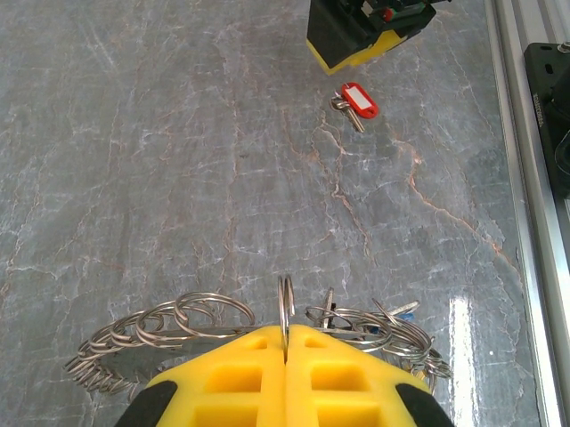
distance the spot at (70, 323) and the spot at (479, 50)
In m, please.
0.474 m

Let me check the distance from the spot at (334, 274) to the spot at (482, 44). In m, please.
0.328 m

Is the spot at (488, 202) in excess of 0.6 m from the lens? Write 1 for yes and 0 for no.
0

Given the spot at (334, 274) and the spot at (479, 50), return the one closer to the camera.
The spot at (334, 274)

